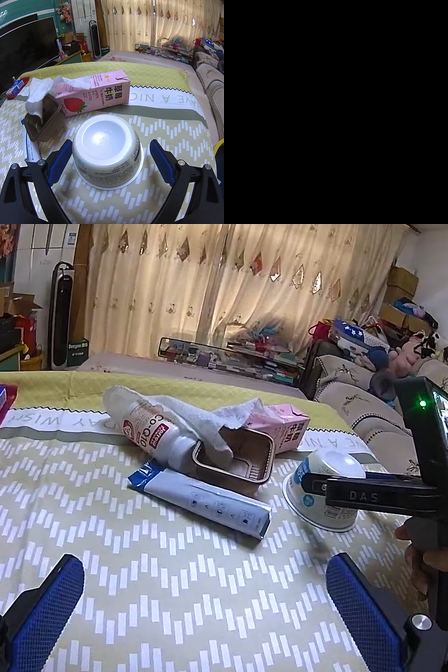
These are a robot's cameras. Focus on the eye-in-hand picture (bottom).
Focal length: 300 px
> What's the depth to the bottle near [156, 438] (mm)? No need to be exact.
approximately 289 millimeters
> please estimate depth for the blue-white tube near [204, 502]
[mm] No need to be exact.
approximately 251 millimeters
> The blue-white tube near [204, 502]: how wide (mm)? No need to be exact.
approximately 28 millimeters
